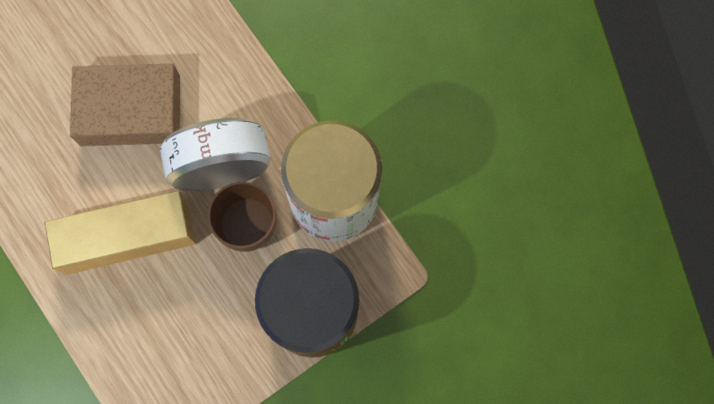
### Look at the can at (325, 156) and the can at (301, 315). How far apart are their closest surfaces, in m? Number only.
0.023

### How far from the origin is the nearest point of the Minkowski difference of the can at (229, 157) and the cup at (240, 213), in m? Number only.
0.008

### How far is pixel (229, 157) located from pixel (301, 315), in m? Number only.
0.138

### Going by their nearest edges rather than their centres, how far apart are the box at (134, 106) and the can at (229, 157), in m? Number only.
0.013

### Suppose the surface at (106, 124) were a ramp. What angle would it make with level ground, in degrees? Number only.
0

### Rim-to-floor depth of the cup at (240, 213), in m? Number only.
0.040

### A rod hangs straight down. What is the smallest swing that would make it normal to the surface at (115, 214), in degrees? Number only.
0

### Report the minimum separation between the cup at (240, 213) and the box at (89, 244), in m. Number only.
0.018

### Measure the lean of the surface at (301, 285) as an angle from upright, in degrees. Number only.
90

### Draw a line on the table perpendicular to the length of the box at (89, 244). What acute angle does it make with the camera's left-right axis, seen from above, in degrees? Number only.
73

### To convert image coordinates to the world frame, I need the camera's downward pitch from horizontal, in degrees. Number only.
78

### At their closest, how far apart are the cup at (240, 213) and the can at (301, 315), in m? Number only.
0.029

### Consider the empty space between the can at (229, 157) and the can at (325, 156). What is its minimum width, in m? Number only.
0.019

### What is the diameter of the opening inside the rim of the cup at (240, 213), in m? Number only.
0.050

